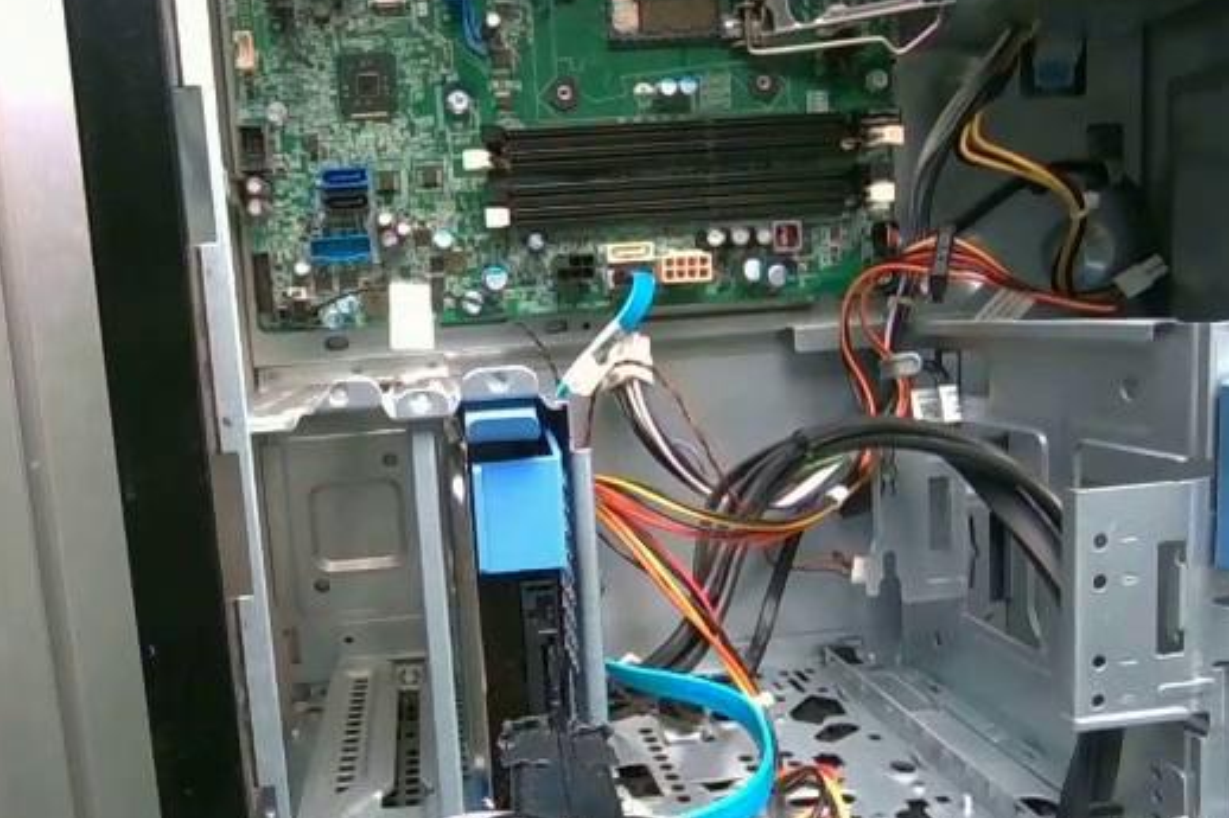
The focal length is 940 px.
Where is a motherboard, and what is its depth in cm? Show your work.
Position in the image: (537, 74)
Edges: (236, 88), (890, 88)
Apparent size = 890 - 236 = 654 px
Real size ~ 24.2 cm
Depth = focal length * real size / apparent size = 940 * 24.2 / 654 = 34.8 cm
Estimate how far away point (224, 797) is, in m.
0.20
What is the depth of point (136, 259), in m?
0.19
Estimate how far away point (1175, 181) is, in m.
0.36
